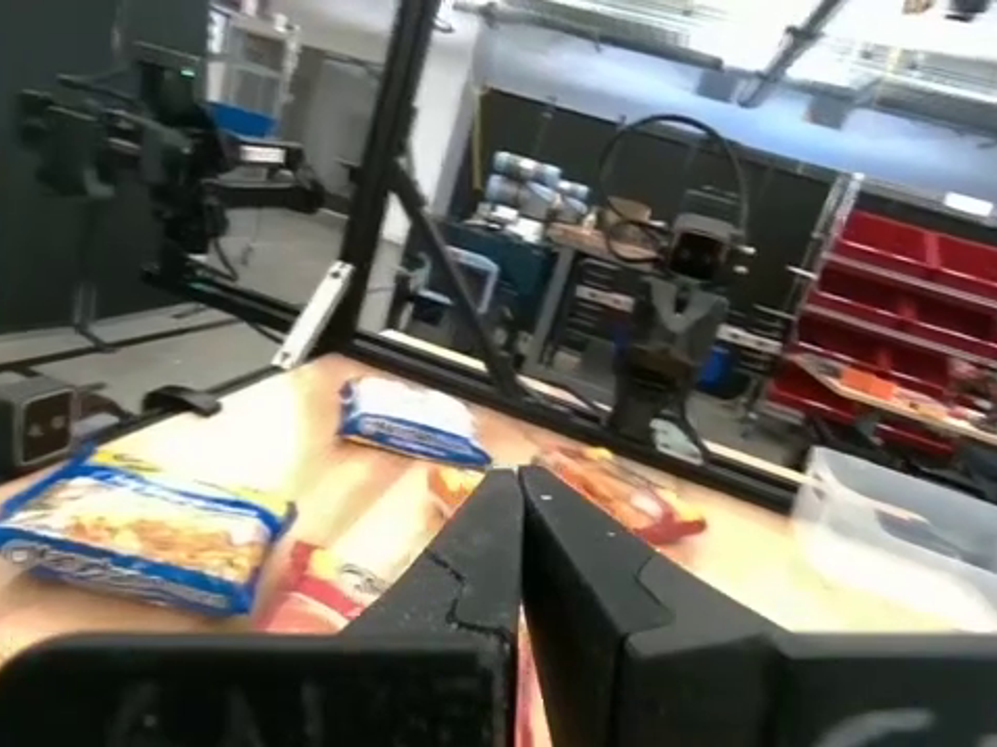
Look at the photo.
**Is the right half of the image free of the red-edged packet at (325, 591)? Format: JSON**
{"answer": "yes"}

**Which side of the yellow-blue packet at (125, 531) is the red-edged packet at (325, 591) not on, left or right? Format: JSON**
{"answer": "left"}

